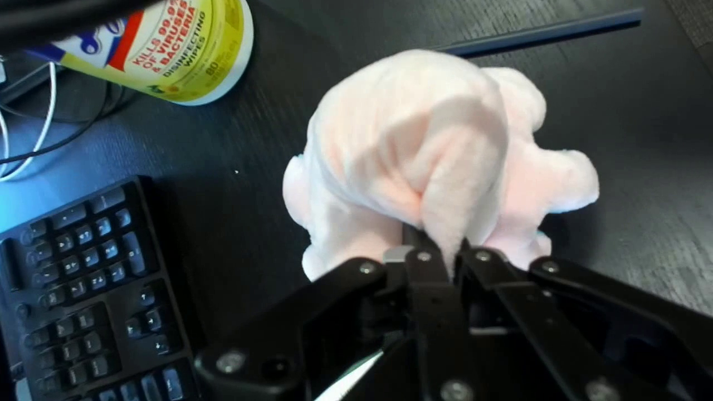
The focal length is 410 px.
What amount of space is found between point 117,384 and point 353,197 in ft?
0.94

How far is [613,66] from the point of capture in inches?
10.03

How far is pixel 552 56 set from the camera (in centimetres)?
26.5

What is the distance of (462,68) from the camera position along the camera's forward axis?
0.14 metres

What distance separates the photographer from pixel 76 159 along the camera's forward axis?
0.38 metres

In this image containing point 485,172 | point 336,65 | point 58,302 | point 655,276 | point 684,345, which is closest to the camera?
point 684,345

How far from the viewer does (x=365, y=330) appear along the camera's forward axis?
12.2cm

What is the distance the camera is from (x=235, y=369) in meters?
0.08

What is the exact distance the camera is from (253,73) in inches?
12.82

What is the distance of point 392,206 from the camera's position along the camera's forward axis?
0.488 feet

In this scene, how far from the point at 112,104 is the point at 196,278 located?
0.572ft

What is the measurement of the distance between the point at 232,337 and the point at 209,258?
0.26 metres

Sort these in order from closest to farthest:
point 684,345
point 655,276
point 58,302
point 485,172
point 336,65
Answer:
1. point 684,345
2. point 485,172
3. point 655,276
4. point 336,65
5. point 58,302

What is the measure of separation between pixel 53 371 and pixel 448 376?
383 mm

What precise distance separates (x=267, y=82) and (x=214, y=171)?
84mm

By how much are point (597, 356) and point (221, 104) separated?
0.32 metres

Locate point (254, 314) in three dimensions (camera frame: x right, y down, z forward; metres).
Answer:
(-0.083, 0.090, 0.324)

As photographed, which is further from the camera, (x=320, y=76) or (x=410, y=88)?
(x=320, y=76)

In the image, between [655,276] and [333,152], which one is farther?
[655,276]

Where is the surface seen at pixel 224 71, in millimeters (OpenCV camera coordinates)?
(-100, -96, 303)

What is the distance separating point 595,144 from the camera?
10.12 inches

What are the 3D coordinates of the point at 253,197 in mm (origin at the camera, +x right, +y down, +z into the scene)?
(-84, -3, 325)

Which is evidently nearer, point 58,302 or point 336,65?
point 336,65
